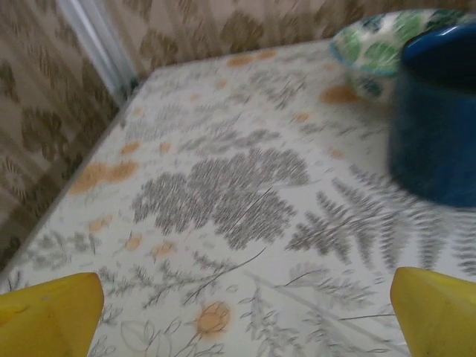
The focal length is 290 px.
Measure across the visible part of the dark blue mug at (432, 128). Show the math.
True span ≈ 10.6 cm
Edges: (432, 31), (432, 200)
Span in the image = 200 - 31 = 169 px
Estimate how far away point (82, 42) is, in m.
0.433
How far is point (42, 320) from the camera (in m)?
0.069
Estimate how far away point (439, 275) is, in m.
0.083
